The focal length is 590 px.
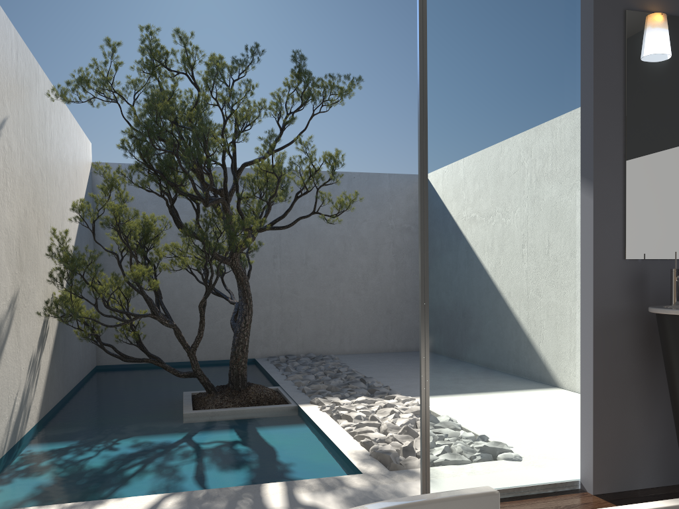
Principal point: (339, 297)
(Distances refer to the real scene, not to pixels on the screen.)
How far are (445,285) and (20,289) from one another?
10.5 feet

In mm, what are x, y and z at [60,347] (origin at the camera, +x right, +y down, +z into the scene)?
(-2692, 487, 5649)

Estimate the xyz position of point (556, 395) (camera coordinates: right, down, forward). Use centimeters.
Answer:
(114, 52, 308)

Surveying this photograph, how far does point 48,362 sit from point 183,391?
1.50 metres

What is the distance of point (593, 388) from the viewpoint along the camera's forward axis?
9.85 feet

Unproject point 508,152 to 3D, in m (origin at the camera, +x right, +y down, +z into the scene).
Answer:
(0.86, -0.73, 2.97)

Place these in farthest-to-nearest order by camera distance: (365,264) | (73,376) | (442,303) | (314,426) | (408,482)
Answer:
(365,264) → (73,376) → (314,426) → (408,482) → (442,303)

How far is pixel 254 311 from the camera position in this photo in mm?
8510

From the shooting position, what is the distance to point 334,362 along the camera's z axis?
25.4 feet

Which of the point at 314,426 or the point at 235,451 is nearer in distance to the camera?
the point at 235,451

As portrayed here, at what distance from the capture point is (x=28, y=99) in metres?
4.66

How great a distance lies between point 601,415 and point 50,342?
454cm

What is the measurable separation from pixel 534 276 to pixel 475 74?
1.06 m

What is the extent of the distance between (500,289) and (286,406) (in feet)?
9.35

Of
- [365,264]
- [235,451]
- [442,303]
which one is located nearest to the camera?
[442,303]

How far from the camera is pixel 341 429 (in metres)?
4.41

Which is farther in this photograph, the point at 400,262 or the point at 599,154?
the point at 400,262

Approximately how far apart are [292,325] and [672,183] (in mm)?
6173

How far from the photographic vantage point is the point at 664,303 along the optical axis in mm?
3102

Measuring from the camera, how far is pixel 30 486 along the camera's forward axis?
340cm

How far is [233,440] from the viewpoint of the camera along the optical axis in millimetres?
4327

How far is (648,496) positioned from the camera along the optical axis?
298 centimetres
